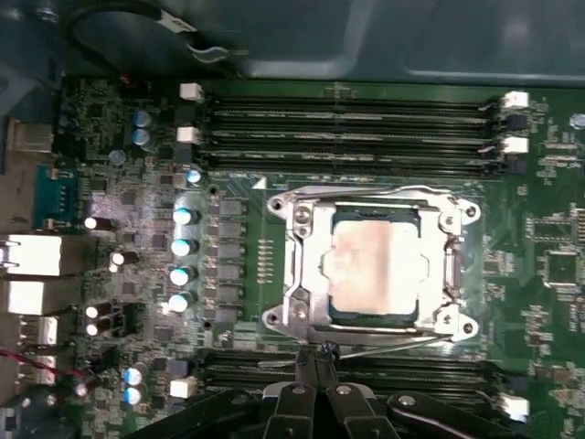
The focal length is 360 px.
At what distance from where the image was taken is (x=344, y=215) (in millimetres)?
175

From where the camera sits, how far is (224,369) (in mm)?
176

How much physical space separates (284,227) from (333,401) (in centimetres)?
9.2

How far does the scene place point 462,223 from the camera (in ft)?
0.58

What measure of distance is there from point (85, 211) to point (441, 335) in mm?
188

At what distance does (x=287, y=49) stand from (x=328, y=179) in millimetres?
62

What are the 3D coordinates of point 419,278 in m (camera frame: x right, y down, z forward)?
(0.060, 0.026, 0.171)

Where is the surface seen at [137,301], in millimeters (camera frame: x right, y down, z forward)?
(-78, 39, 182)

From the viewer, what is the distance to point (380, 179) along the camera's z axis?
17.8cm

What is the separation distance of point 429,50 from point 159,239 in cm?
15.2

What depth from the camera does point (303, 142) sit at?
179 millimetres

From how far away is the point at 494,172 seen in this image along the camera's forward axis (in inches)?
6.61

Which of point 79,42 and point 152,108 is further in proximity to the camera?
point 152,108

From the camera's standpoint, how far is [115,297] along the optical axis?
18.2 cm

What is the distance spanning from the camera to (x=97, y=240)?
0.18 metres

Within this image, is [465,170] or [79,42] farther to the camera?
[465,170]

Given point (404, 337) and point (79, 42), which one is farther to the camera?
point (404, 337)

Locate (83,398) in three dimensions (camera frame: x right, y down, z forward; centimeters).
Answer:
(-10.5, 8.8, 18.1)

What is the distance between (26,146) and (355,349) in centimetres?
17.8

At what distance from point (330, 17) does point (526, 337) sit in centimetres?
17.2

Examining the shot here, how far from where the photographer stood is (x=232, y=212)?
17.5 centimetres
